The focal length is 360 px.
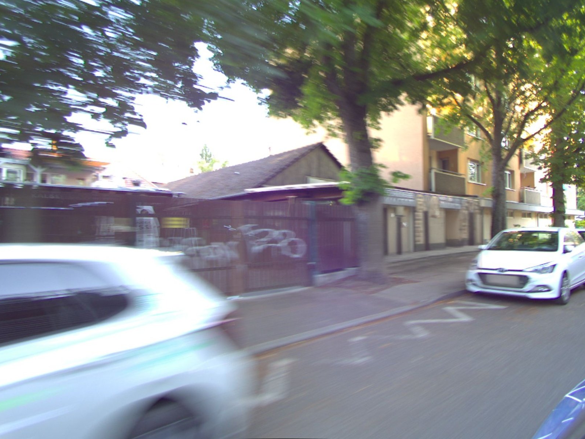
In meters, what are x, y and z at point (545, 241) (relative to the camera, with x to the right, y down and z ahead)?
(6.42, 0.54, 9.36)

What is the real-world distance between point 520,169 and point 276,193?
21758 mm

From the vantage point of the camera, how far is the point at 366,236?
9145 millimetres

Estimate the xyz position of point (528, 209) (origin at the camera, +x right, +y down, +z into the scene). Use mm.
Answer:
(18188, -726, 28298)

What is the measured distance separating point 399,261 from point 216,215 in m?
6.56

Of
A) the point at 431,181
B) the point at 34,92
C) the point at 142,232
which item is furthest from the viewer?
the point at 431,181

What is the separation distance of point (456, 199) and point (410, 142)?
5.58 metres

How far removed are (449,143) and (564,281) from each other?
14501mm

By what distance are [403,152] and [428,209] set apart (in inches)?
277

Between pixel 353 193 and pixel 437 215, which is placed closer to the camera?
pixel 353 193

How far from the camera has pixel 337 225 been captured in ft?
31.2

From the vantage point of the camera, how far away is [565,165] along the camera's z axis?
20363 millimetres

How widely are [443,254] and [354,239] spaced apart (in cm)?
488

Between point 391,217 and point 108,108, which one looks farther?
point 391,217

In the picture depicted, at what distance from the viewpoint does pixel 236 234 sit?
295 inches

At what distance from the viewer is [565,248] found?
7412 mm

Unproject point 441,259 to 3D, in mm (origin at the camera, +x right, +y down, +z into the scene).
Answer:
(5282, 1359, 13018)

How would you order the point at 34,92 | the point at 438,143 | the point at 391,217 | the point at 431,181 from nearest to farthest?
the point at 34,92 → the point at 391,217 → the point at 431,181 → the point at 438,143

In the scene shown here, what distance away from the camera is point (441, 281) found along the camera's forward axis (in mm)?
9235

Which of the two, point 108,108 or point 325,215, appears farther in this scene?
point 325,215

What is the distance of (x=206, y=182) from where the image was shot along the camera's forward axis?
827 inches

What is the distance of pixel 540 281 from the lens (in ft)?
22.5

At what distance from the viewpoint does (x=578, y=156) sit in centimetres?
1979
